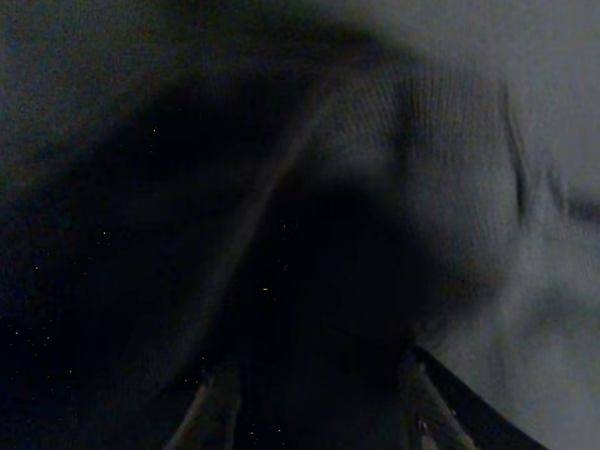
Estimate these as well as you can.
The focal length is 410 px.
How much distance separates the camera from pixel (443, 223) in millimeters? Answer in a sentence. Its depth is about 108 millimetres.
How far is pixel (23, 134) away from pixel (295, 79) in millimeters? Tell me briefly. Approximately 69 millimetres.
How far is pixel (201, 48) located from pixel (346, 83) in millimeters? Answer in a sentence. I'd say 39 millimetres.
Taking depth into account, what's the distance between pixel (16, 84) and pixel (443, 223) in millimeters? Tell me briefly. Approximately 114 millimetres.
